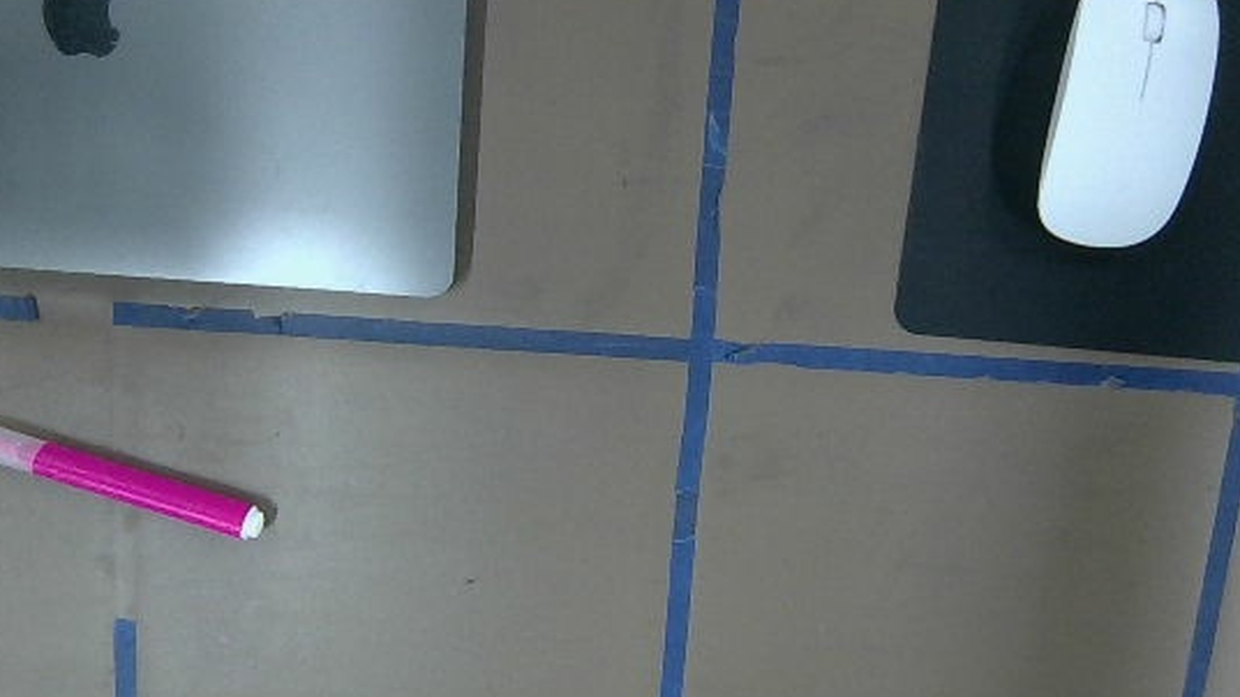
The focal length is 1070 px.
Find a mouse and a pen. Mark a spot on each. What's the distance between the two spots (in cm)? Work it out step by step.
Mouse: at (1130, 100), depth ≈ 41.6 cm
Pen: at (111, 476), depth ≈ 45.6 cm
Gap in the image plane ≈ 44.2 cm
Depth gap = 45.6 - 41.6 = 4.0 cm
Straight-line distance = sqrt(gap in the image plane^2 + depth gap^2) = sqrt(44.2^2 + 4.0^2) = 44.4 cm
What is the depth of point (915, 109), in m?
0.439
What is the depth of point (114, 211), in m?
0.438
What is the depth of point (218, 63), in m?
0.427
